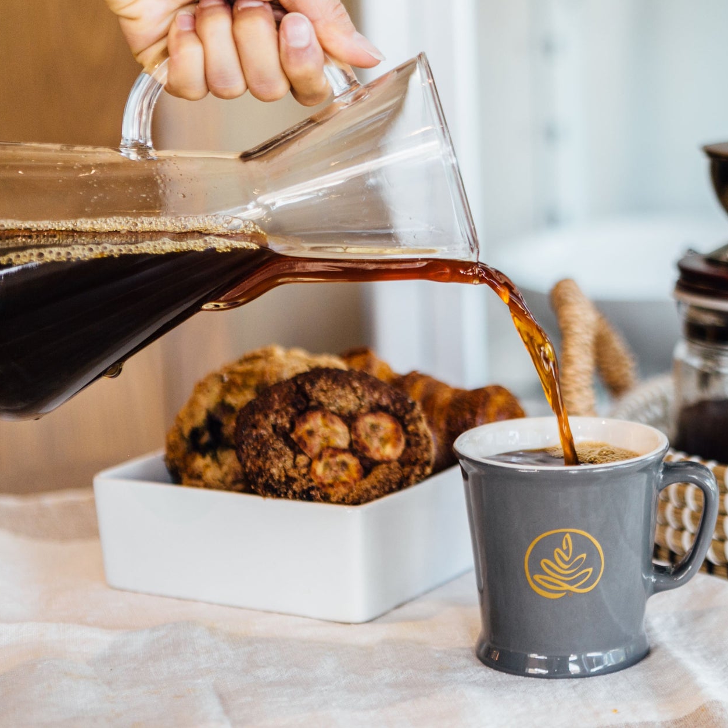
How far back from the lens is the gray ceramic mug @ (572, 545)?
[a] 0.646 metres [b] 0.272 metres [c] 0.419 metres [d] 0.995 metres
a
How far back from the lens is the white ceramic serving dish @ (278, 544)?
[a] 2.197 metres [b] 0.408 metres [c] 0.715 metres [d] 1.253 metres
c
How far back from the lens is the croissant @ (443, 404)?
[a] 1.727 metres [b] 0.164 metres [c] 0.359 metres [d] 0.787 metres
d
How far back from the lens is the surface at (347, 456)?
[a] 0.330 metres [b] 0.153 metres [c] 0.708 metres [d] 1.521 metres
c
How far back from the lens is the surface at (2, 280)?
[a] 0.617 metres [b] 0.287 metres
a
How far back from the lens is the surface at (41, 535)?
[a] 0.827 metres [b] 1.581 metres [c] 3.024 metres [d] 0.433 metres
a
